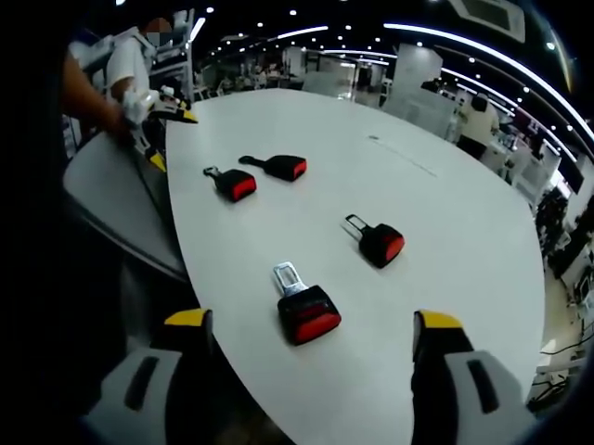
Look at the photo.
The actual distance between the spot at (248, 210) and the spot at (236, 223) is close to 0.032 meters.
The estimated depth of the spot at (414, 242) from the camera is 0.267 meters.
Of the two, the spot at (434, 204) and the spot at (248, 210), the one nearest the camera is the spot at (248, 210).
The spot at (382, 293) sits 0.209 meters from the camera.
